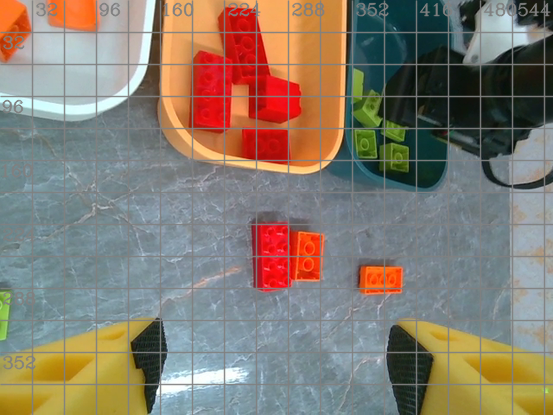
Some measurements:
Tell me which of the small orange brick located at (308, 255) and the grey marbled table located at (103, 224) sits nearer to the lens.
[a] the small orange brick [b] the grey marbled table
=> b
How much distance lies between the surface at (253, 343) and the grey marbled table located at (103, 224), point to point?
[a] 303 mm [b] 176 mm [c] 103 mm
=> b
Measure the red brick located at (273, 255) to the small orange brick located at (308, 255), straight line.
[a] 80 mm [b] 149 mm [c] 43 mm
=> c
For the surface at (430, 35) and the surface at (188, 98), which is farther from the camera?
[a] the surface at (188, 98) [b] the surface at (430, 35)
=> b
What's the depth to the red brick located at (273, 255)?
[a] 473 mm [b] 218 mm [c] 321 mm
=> c
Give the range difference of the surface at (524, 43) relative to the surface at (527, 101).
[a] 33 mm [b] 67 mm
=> b
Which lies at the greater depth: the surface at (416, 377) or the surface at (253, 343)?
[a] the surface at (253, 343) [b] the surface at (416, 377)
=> a
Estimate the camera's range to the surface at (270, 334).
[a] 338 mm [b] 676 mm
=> a
